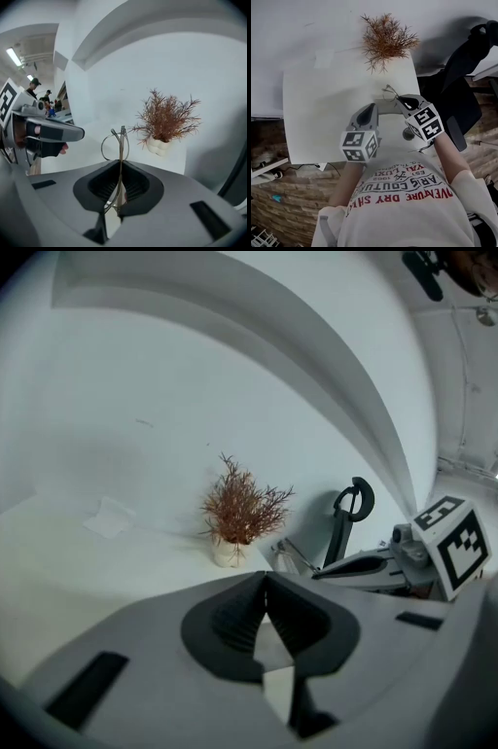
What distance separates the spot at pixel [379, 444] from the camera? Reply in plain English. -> About 25in.
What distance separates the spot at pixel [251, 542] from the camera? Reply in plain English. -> About 15in.
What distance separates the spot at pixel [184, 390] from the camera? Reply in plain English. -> About 12in.
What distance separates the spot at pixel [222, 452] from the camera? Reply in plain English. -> About 16in.
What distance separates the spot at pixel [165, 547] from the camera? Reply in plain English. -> About 14in.
